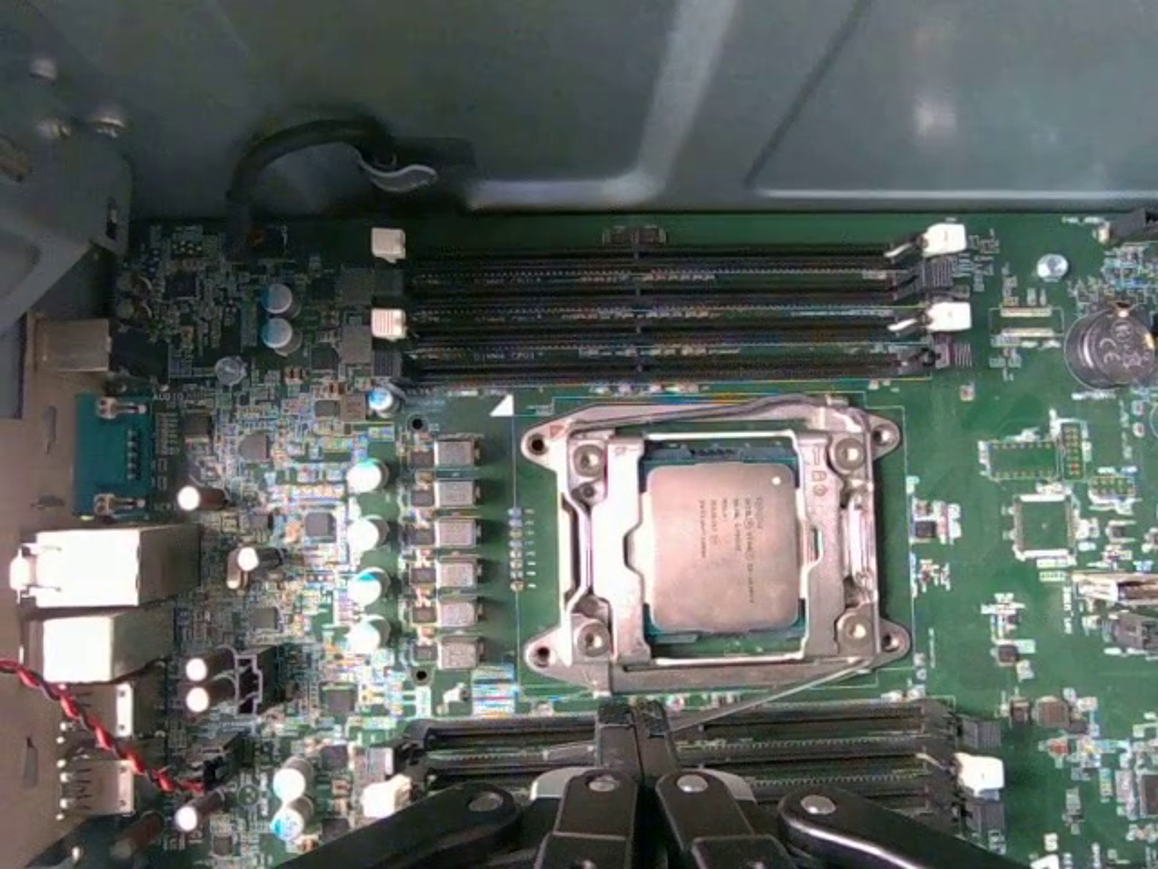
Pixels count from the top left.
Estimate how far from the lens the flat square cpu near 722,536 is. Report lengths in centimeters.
The flat square cpu near 722,536 sits about 18.5 centimeters away.

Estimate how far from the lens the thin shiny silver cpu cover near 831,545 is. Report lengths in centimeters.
The thin shiny silver cpu cover near 831,545 sits about 18.7 centimeters away.

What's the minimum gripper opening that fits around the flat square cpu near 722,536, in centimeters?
Roughly 4.4 centimeters.

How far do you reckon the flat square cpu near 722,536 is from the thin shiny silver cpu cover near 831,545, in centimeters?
Estimated: 2.9 centimeters.

